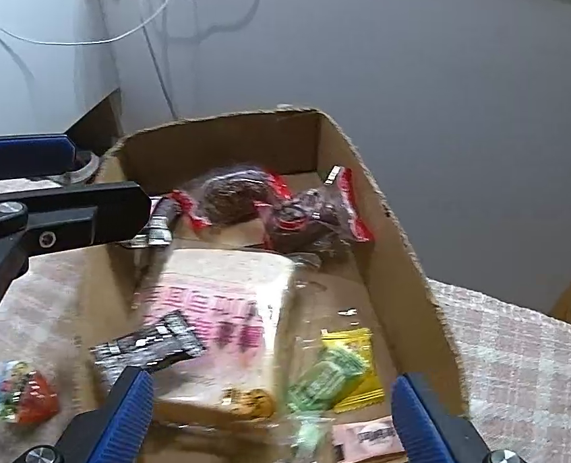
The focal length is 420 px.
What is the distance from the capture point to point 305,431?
7.62 inches

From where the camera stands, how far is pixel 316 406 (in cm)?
20.4

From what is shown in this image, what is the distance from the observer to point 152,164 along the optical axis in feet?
1.007

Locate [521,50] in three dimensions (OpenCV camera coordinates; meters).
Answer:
(0.308, -0.244, 0.443)

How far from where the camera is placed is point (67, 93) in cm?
61.7

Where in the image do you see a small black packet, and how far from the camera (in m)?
[145,348], 0.178 m

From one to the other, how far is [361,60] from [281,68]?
0.414 feet

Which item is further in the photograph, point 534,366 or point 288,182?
point 288,182

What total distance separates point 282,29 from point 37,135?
0.489 m

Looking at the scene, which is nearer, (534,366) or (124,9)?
(534,366)

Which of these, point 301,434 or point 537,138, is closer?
point 301,434

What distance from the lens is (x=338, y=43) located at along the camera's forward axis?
543 mm

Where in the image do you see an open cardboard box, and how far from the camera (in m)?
(402, 247), 0.217 m

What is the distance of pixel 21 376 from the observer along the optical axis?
0.203m

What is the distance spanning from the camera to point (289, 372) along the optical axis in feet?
0.707

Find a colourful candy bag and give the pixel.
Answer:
(24,389)

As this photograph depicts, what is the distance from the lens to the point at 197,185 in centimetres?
29.3

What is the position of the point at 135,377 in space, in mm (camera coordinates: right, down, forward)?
(-40, 38, 100)

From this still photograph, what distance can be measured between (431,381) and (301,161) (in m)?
0.207

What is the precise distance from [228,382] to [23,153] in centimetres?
13.6
